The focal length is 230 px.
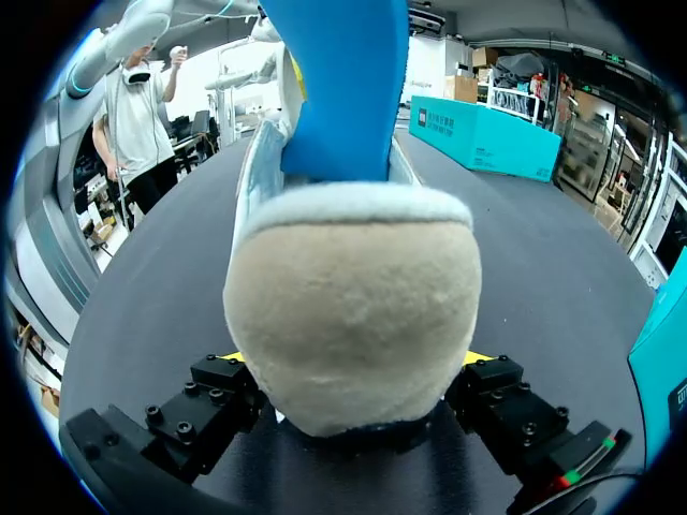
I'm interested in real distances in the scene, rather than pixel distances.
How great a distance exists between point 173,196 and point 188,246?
25.7 cm

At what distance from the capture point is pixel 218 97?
4.106 feet

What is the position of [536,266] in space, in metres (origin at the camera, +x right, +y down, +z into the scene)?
(0.189, 0.002, 0.186)

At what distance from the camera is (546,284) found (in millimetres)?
168

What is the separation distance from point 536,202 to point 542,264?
0.208 meters

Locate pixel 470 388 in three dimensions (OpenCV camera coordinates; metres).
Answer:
(0.041, 0.046, 0.066)

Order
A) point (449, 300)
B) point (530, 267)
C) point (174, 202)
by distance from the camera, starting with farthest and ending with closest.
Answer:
point (174, 202), point (530, 267), point (449, 300)

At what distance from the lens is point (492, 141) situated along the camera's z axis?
0.344 meters

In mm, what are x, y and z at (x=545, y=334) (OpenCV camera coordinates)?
(152, 57, 129)

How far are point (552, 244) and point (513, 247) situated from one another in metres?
0.086

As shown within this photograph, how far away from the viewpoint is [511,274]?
17.9cm

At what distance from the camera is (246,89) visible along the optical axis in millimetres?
2775

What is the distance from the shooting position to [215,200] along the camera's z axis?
0.297 m

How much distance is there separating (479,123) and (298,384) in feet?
1.540

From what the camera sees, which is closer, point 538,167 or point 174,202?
point 174,202

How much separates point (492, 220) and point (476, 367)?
0.787ft

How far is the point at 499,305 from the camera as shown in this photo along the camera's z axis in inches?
6.07

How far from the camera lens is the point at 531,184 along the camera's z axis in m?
0.384

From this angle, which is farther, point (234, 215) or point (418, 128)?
point (418, 128)

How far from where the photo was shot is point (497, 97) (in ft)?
7.869

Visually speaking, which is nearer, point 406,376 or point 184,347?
point 406,376

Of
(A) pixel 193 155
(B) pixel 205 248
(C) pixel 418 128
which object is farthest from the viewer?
(A) pixel 193 155

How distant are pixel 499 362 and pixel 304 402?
0.235 ft
